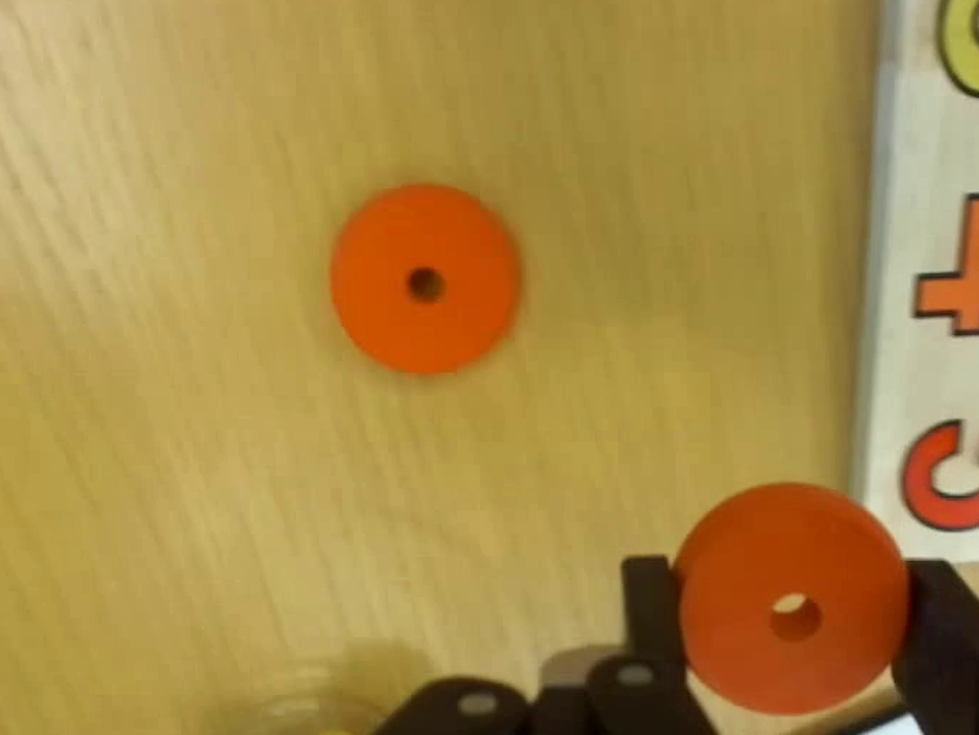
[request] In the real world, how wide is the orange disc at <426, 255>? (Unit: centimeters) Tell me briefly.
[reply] I'd say 3.6cm.
